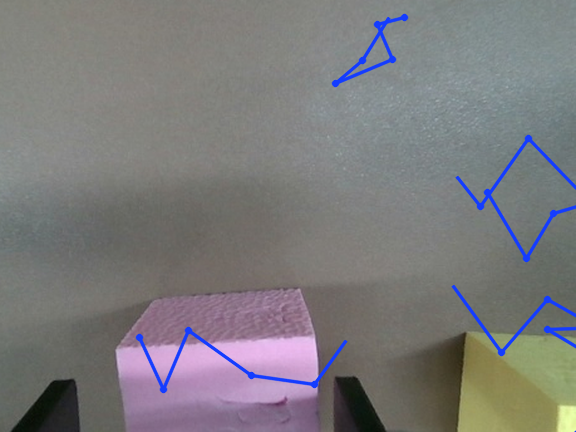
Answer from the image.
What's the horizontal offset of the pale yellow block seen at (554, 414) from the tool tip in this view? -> About 101 mm to the right, I think.
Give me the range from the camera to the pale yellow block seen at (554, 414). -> 137 mm or so.
